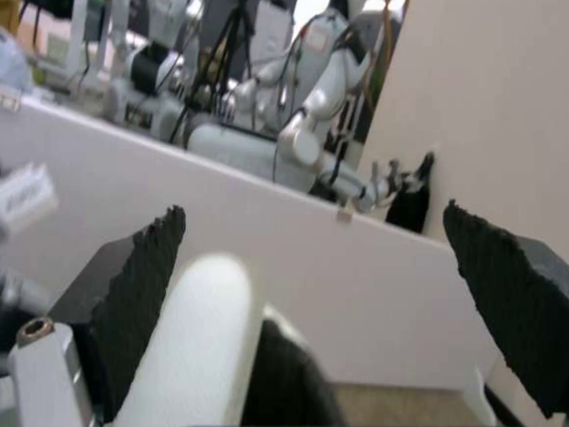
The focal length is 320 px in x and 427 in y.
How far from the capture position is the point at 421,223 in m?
1.595

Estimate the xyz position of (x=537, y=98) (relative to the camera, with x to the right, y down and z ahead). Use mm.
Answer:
(974, -332, 1203)

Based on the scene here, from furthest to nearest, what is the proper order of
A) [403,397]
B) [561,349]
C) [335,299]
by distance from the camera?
[403,397] > [335,299] > [561,349]

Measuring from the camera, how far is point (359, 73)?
110.6 cm

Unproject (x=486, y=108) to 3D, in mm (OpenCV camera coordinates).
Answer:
(891, -346, 1384)

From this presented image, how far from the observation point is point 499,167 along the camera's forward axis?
4.248ft

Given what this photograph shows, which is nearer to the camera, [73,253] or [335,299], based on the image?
[73,253]

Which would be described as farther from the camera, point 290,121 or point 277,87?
point 277,87

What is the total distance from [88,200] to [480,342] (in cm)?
126.3

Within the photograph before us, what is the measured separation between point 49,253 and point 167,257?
644mm

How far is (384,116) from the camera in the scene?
1.978 m

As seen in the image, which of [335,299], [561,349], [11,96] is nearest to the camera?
[561,349]

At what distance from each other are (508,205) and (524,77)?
0.393 metres

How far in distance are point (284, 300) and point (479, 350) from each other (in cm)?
82.4

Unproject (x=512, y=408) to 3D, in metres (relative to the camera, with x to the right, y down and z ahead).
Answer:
(0.828, 0.533, 1.126)

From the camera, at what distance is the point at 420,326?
1005 mm

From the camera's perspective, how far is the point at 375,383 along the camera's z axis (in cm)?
101.3

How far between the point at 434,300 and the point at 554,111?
2.381 ft

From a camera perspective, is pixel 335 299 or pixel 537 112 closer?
pixel 335 299

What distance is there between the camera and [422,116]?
1.710 metres

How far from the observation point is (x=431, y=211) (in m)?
1.566

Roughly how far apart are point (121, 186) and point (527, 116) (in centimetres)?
142.4

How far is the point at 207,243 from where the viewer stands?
70.3 centimetres
